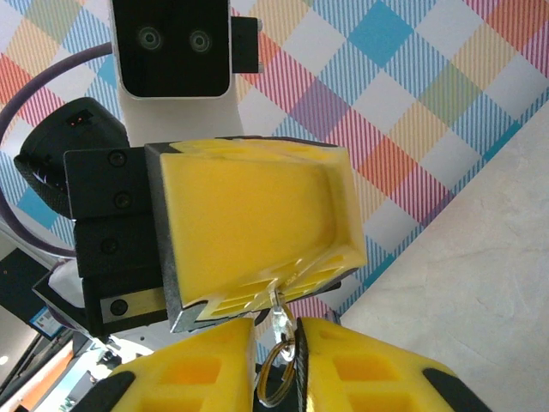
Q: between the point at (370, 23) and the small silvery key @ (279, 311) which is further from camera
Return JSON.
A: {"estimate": "point at (370, 23)"}
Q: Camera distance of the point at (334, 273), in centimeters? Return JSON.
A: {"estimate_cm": 8.5}
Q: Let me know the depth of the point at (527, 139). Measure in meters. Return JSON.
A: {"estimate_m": 0.546}
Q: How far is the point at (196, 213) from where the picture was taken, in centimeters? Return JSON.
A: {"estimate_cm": 6.9}
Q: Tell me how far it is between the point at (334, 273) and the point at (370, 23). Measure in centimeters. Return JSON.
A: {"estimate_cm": 66.5}
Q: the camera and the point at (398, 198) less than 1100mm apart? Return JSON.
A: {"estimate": true}
